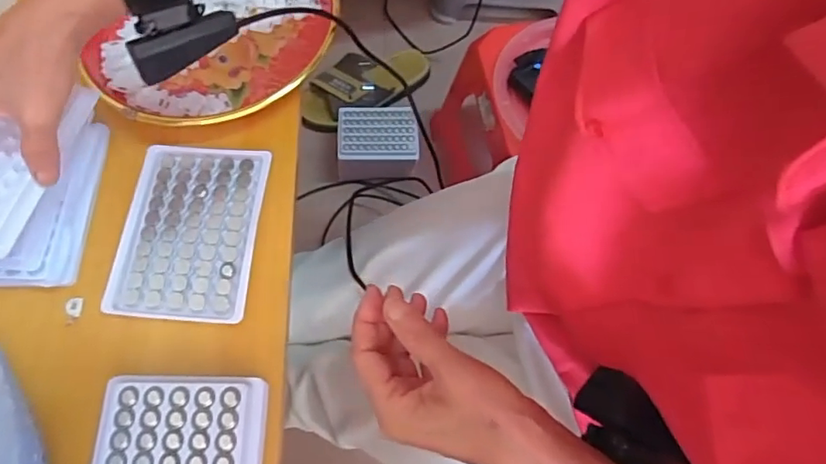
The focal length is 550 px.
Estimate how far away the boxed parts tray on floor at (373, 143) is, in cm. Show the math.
Edge pixels: (336, 145), (420, 145)
Real size: about 14.0 cm
Apparent size = 420 - 336 = 84 px
Depth = focal length * real size / apparent size = 550 * 14.0 / 84 = 91.7 cm
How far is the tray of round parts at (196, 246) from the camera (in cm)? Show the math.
Edge pixels: (201, 147), (170, 320)
Real size: about 12.8 cm
Apparent size = sqrt((201 - 170)^2 + (320 - 147)^2) = 176 px
Depth = focal length * real size / apparent size = 550 * 12.8 / 176 = 40.0 cm
